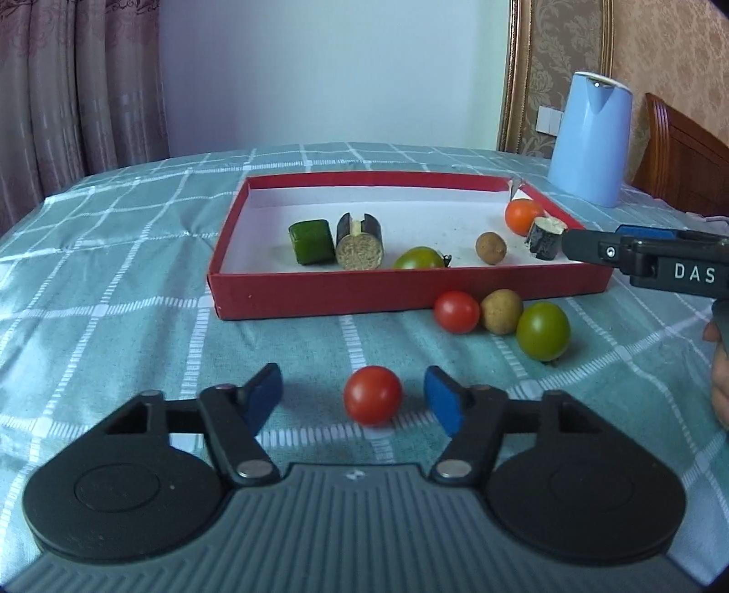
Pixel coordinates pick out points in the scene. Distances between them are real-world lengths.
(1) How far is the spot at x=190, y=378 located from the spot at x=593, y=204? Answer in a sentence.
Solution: Between the spot at x=190, y=378 and the spot at x=593, y=204, the distance is 61.6cm.
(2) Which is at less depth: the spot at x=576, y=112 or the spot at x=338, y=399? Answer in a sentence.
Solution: Looking at the spot at x=576, y=112 and the spot at x=338, y=399, the camera sits closer to the spot at x=338, y=399.
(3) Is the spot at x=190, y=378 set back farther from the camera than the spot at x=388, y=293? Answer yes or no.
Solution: no
